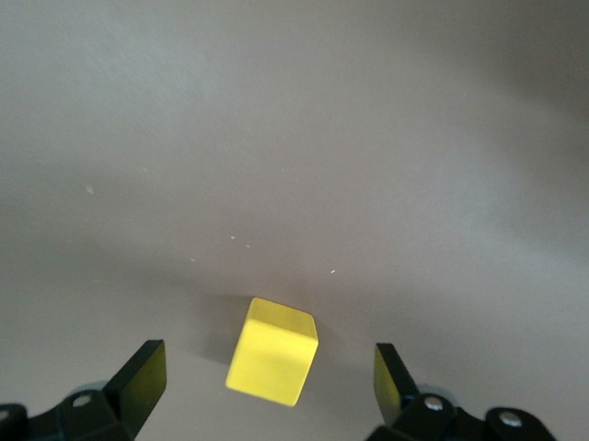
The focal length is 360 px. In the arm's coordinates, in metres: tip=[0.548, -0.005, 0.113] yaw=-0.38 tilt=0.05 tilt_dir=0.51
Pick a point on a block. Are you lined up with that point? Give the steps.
Block: pixel (273, 351)
Spot straight below the gripper: (277, 287)
Offset right in the picture: about -0.002 m
Offset up in the picture: about -0.028 m
Picture right, in the arm's axes = (cos(yaw), sin(yaw)) = (cos(-0.38), sin(-0.38)) = (0.929, -0.371)
Picture up, in the arm's axes = (-sin(yaw), cos(yaw)) = (0.371, 0.929)
Move = offset right * picture right + offset up * picture up = -0.002 * (0.929, -0.371) + (-0.028) * (0.371, 0.929) = (-0.012, -0.025) m
Target = tip + move = (0.548, -0.005) + (-0.012, -0.025) = (0.536, -0.030) m
Distance to move = sqrt((-0.012)^2 + (-0.025)^2) = 0.028 m
Lined up (within 0.02 m)? 0.028 >= 0.02, so no
